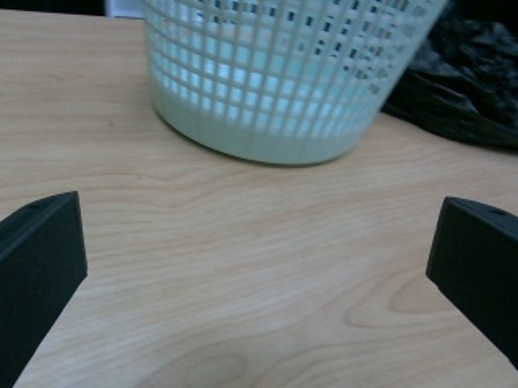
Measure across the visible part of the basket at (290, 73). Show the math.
True size ≈ 17.0 cm
Opposite edges: (152, 82), (397, 82)
Size in pixels = 397 - 152 = 245 px
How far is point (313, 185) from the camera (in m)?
0.24
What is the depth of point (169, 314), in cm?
15.3
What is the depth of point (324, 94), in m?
0.21
